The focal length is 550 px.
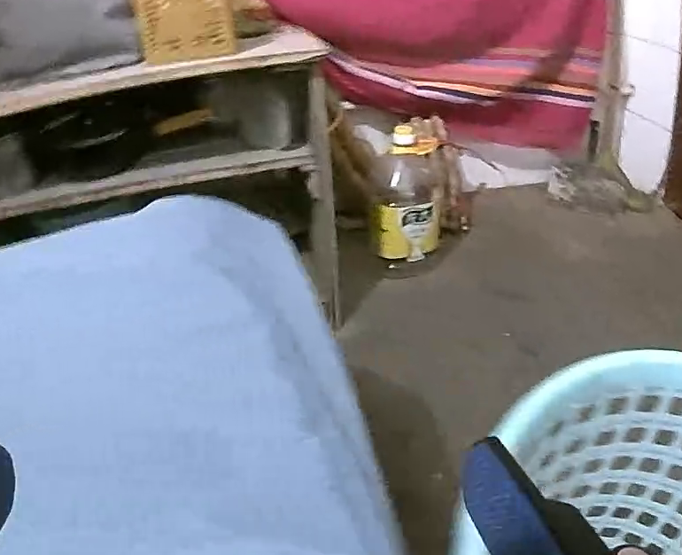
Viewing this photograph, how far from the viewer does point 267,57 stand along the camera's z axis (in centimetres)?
81.4

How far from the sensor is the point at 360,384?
1009mm

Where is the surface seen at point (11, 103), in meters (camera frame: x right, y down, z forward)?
(-0.527, -0.296, 0.746)

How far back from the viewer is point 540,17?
1302 mm

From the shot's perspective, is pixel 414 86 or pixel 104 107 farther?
pixel 414 86

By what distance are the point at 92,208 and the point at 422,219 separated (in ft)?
2.339

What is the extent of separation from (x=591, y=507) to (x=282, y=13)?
1141 millimetres

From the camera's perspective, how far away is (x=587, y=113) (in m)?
1.510

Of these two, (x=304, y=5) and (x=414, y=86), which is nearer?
(x=304, y=5)

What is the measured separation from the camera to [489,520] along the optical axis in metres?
0.098

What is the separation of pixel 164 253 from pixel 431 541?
597 millimetres

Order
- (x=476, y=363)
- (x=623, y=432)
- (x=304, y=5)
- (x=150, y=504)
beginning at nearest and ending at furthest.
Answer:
(x=150, y=504)
(x=623, y=432)
(x=476, y=363)
(x=304, y=5)

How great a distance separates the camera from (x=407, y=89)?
1.313m

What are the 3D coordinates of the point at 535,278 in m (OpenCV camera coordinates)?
(0.475, 0.001, 1.269)

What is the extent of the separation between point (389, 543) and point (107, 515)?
131 millimetres

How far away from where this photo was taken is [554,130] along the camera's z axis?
4.977 ft

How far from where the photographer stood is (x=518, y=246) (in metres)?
1.392

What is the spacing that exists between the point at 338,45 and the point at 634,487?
3.810 feet

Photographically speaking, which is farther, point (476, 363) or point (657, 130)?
point (657, 130)

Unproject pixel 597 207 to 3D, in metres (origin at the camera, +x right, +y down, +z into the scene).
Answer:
(0.797, -0.211, 1.542)

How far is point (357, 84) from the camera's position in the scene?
1278mm

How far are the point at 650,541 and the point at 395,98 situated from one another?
1.188 m

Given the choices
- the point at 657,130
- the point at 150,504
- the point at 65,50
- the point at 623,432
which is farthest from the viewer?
the point at 657,130
